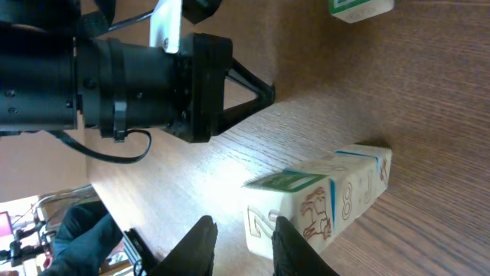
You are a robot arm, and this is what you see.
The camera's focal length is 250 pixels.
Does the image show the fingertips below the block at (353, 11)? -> Yes.
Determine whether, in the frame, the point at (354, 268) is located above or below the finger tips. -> In the frame, the point at (354, 268) is below the finger tips.
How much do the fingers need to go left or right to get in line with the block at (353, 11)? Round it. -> 7 cm right, approximately.
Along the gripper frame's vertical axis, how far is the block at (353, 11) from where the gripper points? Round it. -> You'd move 8 cm up.
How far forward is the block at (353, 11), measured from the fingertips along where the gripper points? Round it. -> 11 cm along the approach axis.
